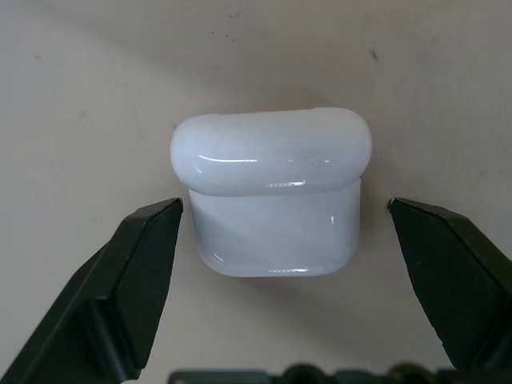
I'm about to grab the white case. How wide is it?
2in.
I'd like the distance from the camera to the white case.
3in.
